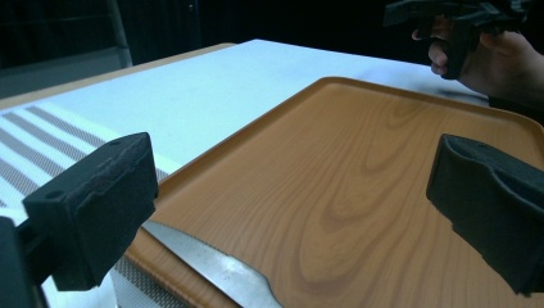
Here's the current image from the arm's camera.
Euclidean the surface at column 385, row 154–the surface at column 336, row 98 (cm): 14
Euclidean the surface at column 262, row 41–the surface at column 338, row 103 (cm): 41
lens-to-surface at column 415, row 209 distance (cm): 21
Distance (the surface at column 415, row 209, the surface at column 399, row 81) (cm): 33
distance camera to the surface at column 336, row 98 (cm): 39
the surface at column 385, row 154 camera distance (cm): 27
